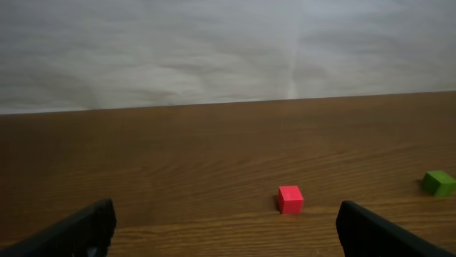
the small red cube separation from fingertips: 0.24m.
